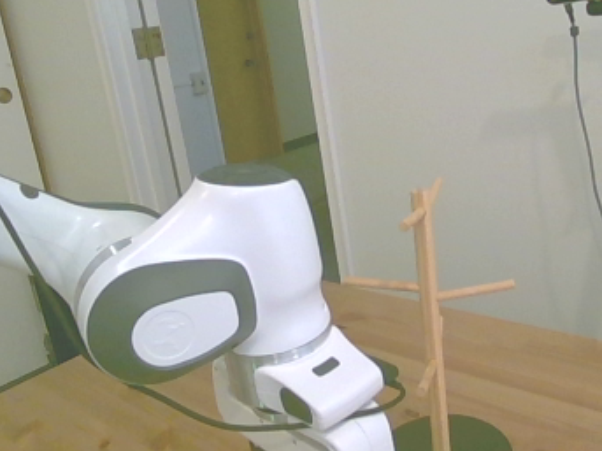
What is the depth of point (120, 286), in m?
0.434
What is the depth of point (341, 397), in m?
0.486
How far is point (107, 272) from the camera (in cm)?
44.5
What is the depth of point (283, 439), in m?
0.557
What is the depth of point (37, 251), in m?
0.513
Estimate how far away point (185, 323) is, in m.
0.447
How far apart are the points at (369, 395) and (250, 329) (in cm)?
10.0
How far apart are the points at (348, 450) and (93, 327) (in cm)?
19.1
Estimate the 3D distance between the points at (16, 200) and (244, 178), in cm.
16.8
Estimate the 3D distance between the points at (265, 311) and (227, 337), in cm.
3.9
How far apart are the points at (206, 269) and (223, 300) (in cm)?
2.4
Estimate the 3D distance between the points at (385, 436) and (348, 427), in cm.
3.2
